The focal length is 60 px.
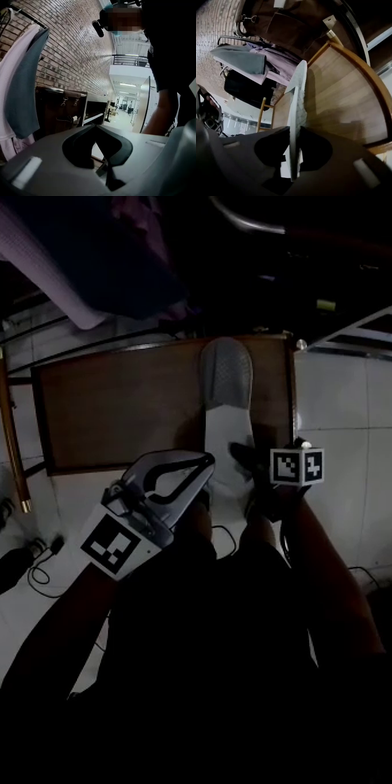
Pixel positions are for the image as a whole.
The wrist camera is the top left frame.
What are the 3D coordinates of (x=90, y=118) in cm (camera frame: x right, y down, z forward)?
(-9.2, 26.2, 69.5)

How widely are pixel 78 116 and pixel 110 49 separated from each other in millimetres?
3748

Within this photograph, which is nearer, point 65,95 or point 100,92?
point 65,95

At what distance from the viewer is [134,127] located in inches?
70.47

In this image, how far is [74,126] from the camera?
1.305 feet

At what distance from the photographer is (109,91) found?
4.140 metres

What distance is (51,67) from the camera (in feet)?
1.691

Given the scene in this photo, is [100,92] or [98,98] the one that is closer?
[98,98]

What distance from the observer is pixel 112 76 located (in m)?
3.315

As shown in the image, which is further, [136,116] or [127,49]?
[127,49]

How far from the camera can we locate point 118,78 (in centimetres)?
338.3

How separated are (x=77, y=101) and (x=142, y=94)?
6.703 ft

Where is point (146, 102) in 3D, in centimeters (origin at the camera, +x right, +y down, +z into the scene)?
(118.4, 11.7, 117.5)

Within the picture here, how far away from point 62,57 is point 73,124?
831mm

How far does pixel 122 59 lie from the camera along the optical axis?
3.106m

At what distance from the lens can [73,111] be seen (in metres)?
0.429

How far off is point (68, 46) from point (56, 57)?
0.938ft
